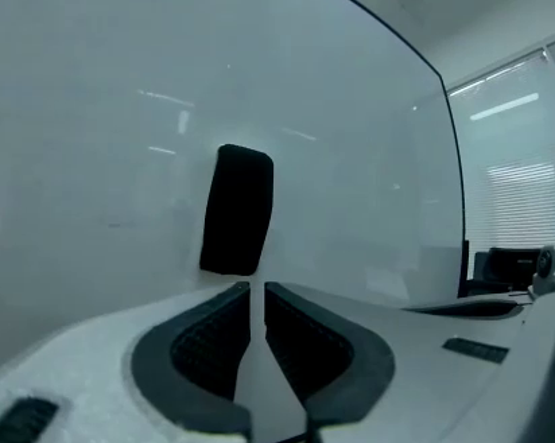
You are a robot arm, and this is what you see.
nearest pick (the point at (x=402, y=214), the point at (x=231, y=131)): The point at (x=231, y=131)
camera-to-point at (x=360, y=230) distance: 26.7 centimetres
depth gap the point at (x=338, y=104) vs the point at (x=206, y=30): 8.9 centimetres
